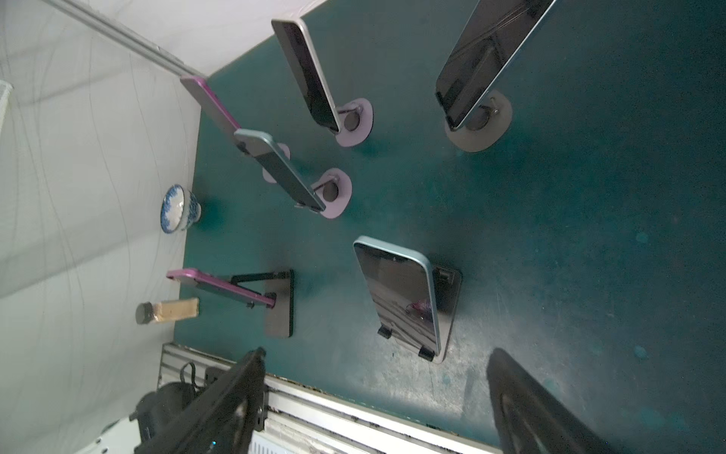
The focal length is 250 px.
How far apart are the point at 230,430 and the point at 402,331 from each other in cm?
22.8

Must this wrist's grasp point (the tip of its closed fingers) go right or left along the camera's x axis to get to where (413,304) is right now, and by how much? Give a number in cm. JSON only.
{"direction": "right", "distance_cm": 3.7}

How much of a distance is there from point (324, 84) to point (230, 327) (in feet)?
1.701

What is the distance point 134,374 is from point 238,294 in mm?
516

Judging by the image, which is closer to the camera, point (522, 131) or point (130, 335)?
point (522, 131)

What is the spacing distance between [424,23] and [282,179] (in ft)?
1.109

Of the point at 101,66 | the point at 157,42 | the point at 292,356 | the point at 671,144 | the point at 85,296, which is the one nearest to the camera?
the point at 671,144

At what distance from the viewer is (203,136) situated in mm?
778

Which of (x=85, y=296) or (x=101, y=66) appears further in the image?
(x=101, y=66)

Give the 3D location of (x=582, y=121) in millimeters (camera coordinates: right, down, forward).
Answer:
(243, -107, 294)

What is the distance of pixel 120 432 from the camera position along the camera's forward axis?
36.6cm

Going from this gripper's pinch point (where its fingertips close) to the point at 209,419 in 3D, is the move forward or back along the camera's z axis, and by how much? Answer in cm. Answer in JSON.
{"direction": "back", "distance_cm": 2.8}

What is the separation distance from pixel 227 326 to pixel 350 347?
0.339 meters

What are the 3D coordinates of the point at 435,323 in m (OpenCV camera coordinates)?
(0.059, 0.089, 0.236)

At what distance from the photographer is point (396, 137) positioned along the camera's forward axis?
420mm

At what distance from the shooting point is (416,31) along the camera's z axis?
0.434 meters

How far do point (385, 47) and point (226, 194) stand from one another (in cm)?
50.2

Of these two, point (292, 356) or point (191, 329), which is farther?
point (191, 329)

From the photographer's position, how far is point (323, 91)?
0.358 meters

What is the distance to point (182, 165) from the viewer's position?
744 millimetres

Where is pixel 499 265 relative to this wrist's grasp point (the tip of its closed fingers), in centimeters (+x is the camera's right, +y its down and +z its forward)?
(15.7, 0.1, 22.0)

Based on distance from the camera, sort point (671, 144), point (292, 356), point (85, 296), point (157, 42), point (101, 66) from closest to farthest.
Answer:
point (671, 144) → point (292, 356) → point (85, 296) → point (101, 66) → point (157, 42)

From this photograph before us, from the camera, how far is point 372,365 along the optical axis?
380 millimetres

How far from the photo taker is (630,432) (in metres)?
0.238

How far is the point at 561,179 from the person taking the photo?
0.296 m

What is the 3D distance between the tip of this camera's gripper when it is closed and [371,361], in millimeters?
322

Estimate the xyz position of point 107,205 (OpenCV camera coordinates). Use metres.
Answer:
(-0.630, -0.033, 0.604)
